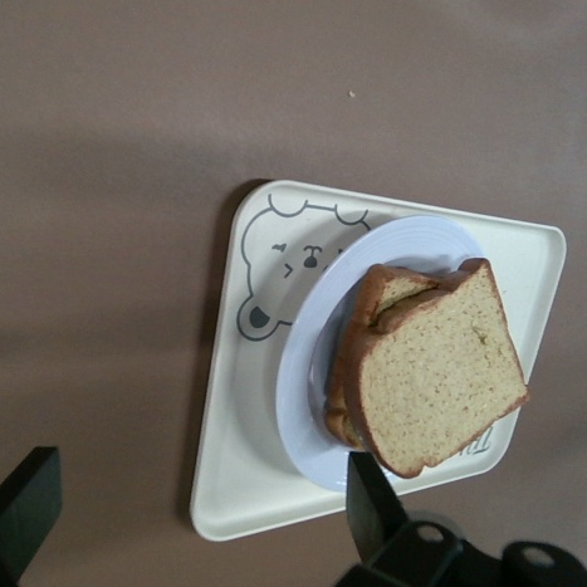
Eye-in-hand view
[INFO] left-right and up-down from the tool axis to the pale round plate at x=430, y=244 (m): 0.152 to the right, 0.079 up
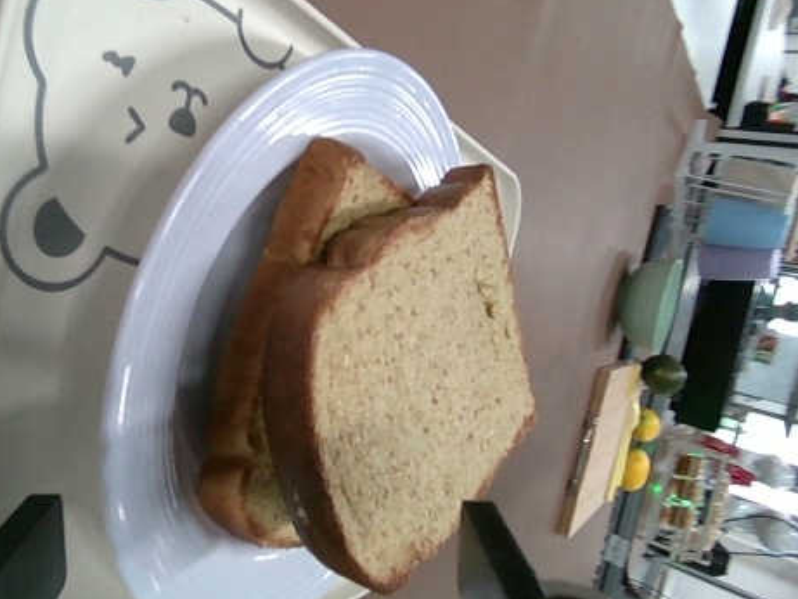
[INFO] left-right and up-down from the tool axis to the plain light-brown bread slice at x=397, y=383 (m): 0.039 to the right, 0.026 up
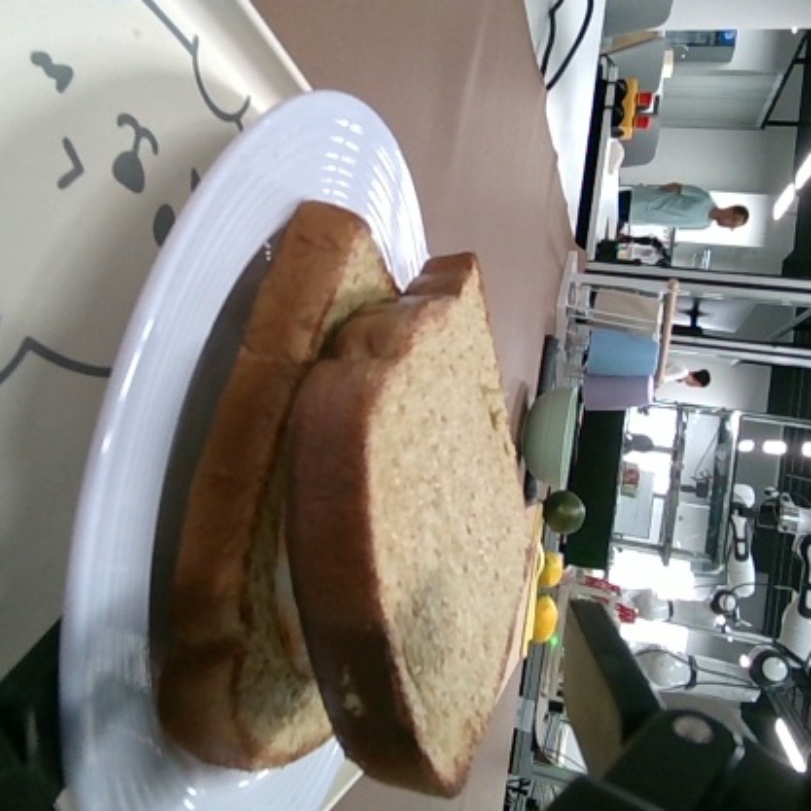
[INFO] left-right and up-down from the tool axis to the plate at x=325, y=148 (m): 0.006 to the left, 0.112 up
